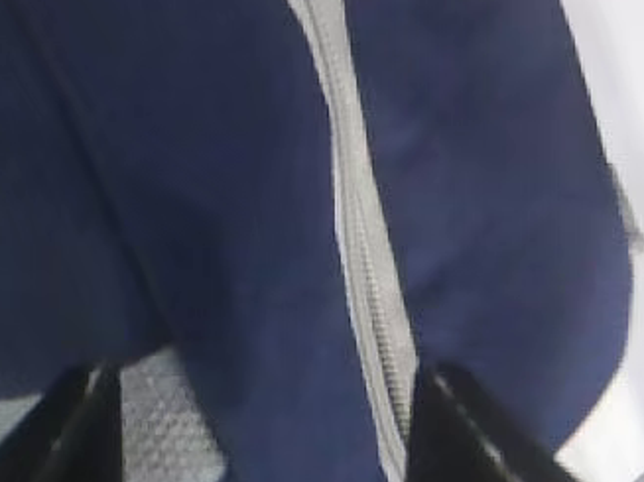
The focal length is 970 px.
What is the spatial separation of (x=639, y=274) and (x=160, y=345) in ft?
1.52

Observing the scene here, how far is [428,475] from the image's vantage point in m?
0.11

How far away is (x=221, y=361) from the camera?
0.468ft

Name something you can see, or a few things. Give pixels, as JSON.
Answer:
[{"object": "bag", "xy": [73, 75]}]

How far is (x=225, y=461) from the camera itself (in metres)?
0.14

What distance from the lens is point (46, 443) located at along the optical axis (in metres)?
0.10

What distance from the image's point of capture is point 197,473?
142 millimetres

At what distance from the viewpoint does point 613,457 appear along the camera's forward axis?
0.54 m

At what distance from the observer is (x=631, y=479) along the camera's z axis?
543 millimetres

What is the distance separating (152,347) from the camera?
0.14 metres

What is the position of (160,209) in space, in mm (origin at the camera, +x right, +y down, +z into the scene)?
(-23, -4, 137)

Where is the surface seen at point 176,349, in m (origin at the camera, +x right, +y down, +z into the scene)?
(-0.021, 0.016, 0.141)
